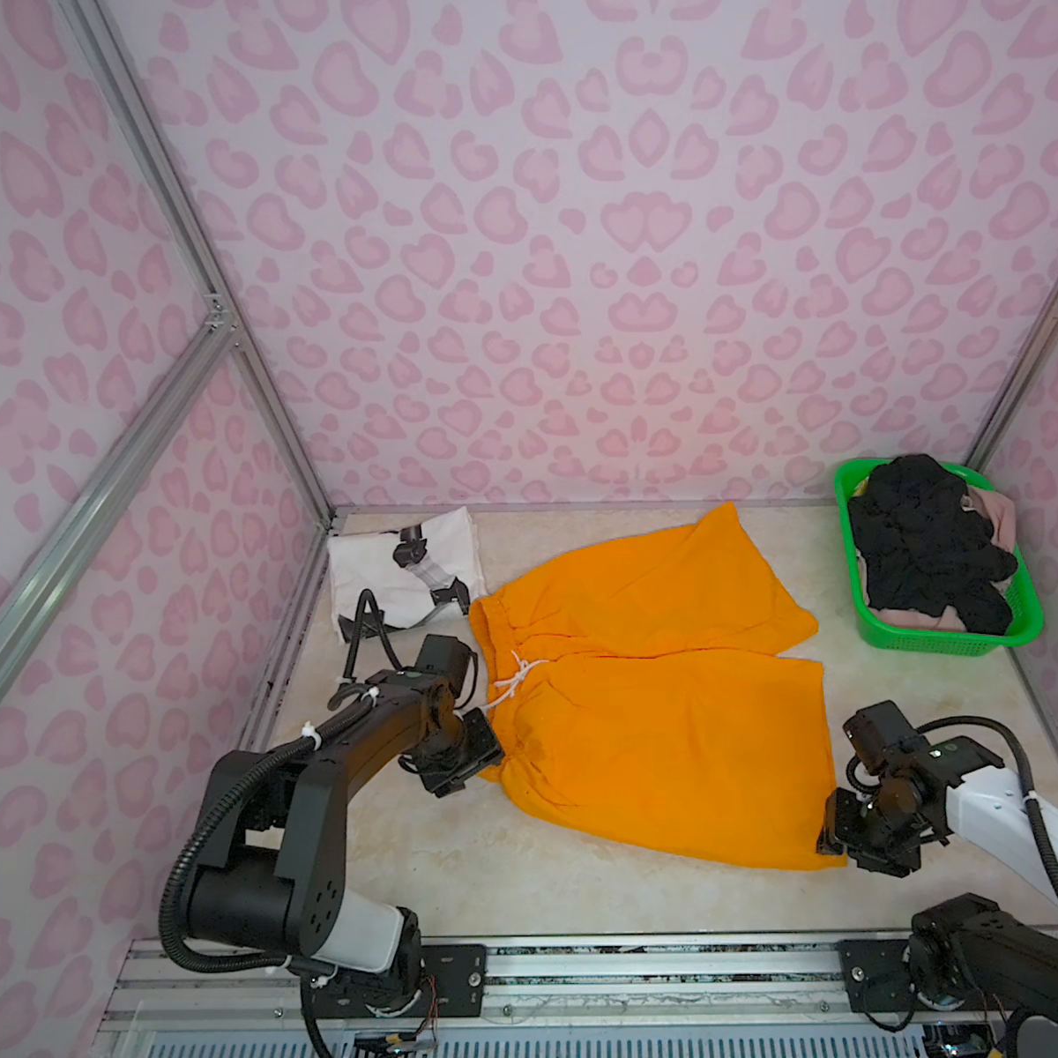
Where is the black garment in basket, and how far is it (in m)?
(925, 552), 1.020 m
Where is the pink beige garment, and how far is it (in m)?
(1001, 511), 1.055 m
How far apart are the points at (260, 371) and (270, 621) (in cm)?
40.2
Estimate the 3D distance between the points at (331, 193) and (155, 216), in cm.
21.5
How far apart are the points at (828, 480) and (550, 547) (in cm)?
52.3
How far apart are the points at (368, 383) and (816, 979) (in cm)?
104.0
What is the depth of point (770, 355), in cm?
103.8
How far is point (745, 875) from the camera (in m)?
0.822
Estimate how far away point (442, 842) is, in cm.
85.2
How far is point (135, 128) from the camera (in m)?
0.762
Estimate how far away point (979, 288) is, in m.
0.952
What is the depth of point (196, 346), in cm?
88.3
